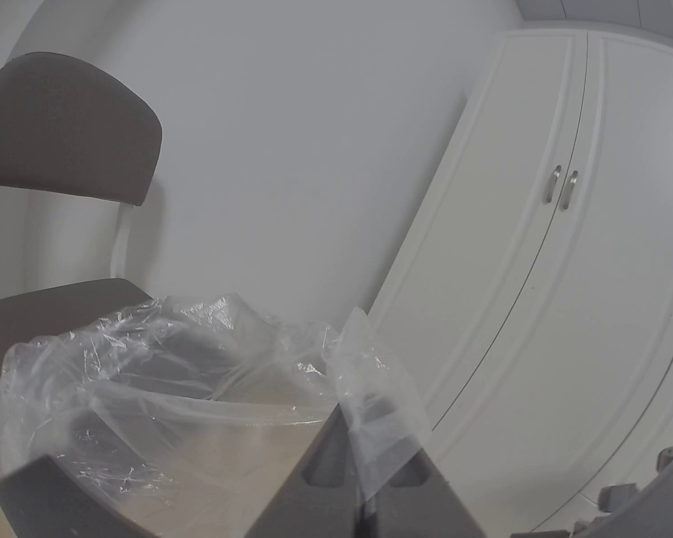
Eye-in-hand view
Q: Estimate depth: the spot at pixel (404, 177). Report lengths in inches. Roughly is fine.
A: 35 inches
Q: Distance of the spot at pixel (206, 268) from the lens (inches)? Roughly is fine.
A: 26 inches
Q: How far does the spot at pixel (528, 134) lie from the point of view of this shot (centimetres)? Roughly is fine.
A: 47 centimetres
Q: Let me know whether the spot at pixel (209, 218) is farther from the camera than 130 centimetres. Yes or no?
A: no
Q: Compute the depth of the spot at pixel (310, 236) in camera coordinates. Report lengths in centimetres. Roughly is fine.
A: 79 centimetres
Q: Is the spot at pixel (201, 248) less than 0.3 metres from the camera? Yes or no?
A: no
